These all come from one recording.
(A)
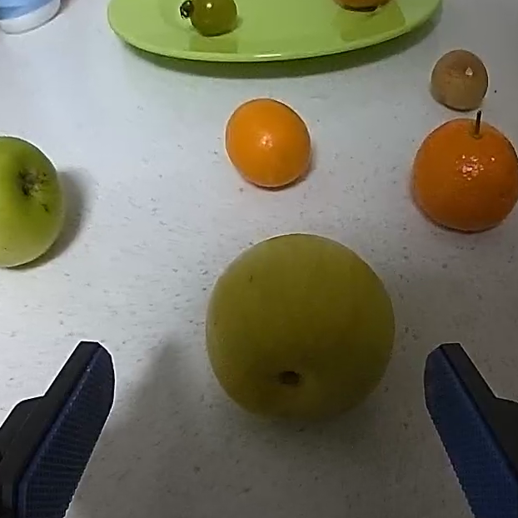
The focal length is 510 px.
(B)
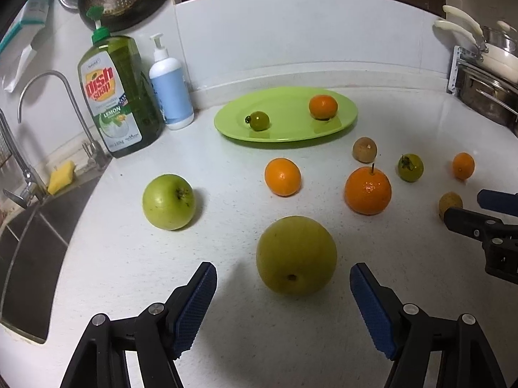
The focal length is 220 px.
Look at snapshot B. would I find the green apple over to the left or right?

left

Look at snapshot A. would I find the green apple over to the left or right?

left

